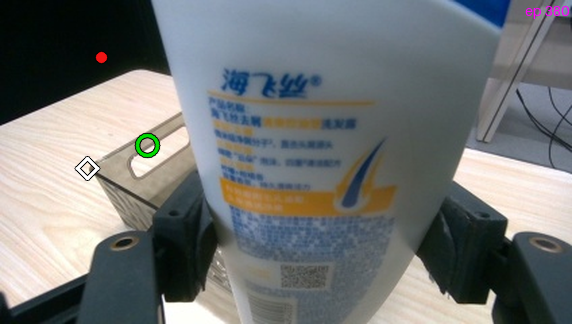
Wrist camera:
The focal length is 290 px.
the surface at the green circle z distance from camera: 30.9 centimeters
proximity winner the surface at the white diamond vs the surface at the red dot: the surface at the white diamond
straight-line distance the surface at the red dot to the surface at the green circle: 106.7 centimeters
